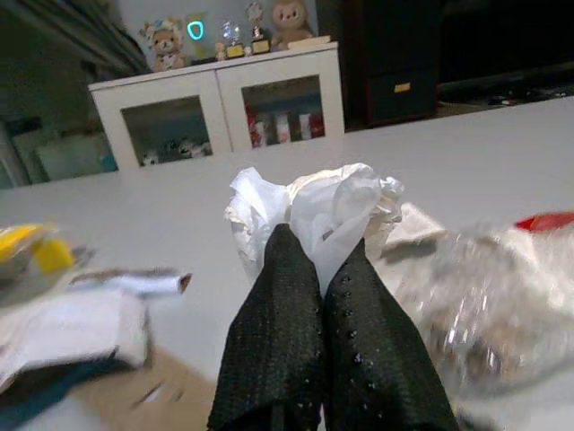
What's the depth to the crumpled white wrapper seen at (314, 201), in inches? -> 3.7 in
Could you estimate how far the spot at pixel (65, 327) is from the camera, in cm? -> 24.7 cm
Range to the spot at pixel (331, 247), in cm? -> 7.9 cm
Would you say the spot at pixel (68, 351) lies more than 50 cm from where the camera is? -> no
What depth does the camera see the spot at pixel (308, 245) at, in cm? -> 8.2 cm
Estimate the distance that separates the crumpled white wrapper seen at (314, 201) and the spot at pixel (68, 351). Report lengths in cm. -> 21.0 cm
